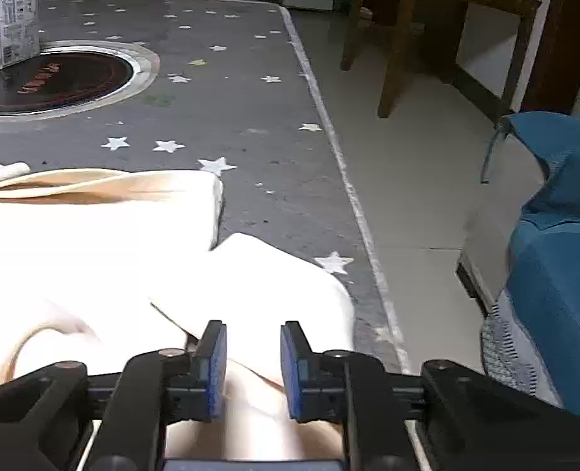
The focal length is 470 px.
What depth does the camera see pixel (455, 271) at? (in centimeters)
Around 140.5 cm.

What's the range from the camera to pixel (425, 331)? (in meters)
Around 1.193 m.

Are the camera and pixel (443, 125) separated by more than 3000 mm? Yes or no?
No.

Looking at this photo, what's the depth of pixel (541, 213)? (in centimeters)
Around 100.3 cm.

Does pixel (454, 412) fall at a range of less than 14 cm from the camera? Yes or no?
Yes.

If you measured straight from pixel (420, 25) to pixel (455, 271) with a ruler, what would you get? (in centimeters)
Around 239.8 cm.

